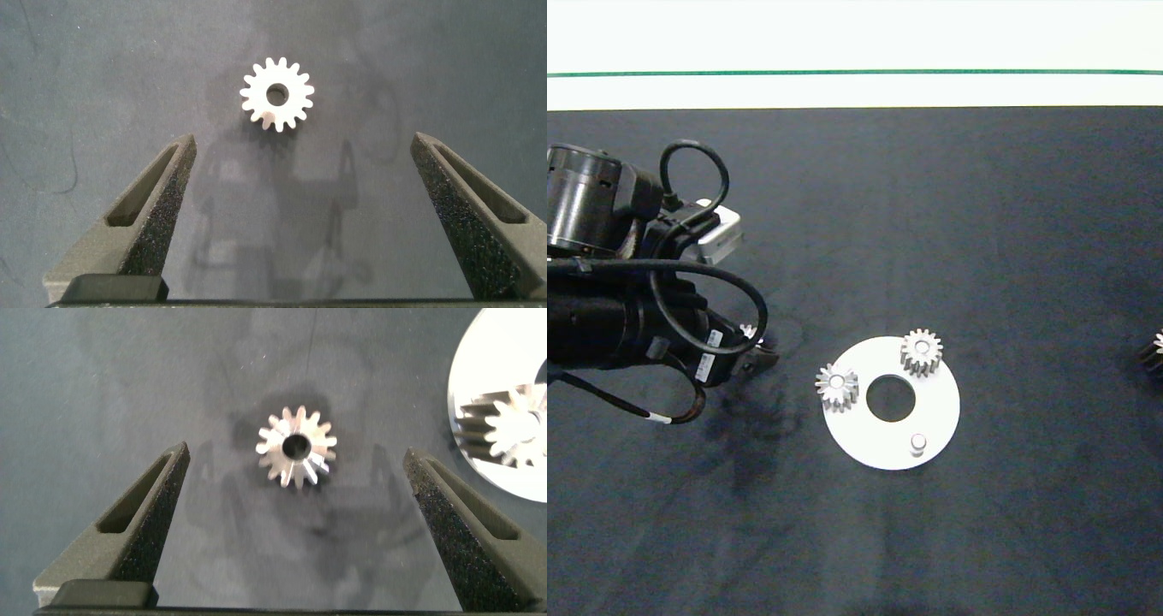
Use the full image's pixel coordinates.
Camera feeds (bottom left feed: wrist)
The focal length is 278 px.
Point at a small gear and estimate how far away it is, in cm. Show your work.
Location: (298, 446)
Edges: (293, 479), (298, 408)
Apparent size = √((298 - 293)² + (479 - 408)²) = 71 px
Actual size ≈ 3.8 cm
Depth = focal length · actual size / apparent size = 278 · 3.8 / 71 = 14.9 cm
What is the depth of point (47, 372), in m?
0.16
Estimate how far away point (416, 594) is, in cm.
18.8
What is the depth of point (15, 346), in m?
0.16
